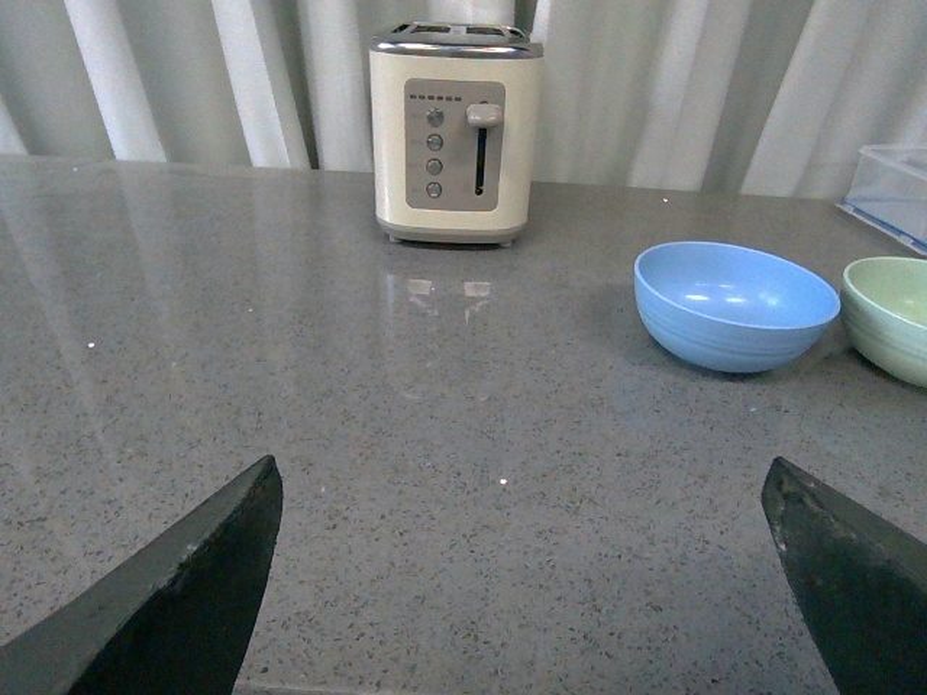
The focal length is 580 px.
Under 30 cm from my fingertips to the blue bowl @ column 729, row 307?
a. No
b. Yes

a. No

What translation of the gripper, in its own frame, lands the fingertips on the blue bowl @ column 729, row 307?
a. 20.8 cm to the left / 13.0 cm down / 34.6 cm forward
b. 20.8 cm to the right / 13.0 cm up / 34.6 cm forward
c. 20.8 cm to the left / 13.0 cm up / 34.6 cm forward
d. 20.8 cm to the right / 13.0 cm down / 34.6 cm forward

d. 20.8 cm to the right / 13.0 cm down / 34.6 cm forward

